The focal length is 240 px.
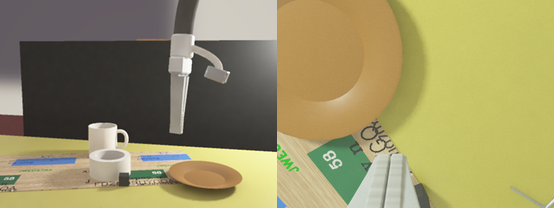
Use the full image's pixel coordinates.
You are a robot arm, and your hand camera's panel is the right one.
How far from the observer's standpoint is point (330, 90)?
0.24 metres

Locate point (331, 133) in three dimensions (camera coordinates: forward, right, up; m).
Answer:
(0.243, -0.086, -0.031)

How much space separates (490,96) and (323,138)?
0.18 metres

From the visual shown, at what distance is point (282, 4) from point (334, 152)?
157 mm

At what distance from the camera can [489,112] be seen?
0.866 ft

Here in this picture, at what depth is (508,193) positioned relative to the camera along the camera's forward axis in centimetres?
29.7

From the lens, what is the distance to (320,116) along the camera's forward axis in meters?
0.24

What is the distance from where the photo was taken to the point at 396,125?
0.863 ft

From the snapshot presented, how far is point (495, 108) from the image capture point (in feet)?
0.86

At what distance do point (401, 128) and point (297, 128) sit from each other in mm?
108

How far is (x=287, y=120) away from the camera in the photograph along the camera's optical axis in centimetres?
23.9

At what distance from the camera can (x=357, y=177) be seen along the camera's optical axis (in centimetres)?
27.8

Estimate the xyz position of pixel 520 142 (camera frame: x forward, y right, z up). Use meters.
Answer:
(0.277, 0.120, -0.045)
